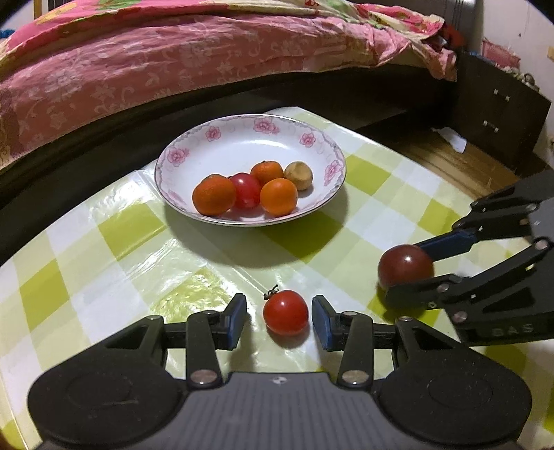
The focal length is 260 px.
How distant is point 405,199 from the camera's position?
0.835ft

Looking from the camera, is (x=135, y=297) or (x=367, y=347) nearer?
(x=367, y=347)

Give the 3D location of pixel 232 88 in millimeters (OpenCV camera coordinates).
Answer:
(-64, -209, 307)

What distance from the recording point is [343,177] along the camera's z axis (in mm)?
219

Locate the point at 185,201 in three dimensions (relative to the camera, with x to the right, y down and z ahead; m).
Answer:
(-0.083, -0.034, 0.216)

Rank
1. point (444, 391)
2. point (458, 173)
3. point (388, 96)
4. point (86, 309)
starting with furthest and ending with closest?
point (458, 173) > point (388, 96) > point (86, 309) > point (444, 391)

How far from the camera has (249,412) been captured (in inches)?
1.82

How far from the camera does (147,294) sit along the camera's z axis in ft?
0.574

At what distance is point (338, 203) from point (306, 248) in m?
0.067

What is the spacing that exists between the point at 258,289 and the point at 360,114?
1.777 feet

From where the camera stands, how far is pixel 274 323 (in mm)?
152

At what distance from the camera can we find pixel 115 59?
0.616ft

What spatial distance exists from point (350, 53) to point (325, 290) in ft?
1.563

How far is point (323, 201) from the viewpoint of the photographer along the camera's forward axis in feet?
0.648

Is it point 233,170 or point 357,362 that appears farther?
point 233,170

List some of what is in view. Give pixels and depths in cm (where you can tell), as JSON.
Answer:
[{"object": "small red tomato", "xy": [285, 312], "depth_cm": 15.3}, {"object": "white plate", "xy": [242, 138], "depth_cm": 29.3}, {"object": "dark cabinet", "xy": [498, 111]}, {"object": "small tan fruit", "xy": [298, 176], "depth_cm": 22.7}, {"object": "pink floral quilt", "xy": [172, 62], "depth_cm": 23.3}]

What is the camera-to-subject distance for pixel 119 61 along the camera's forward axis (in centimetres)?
19.2

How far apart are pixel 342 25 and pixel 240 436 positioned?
0.580m
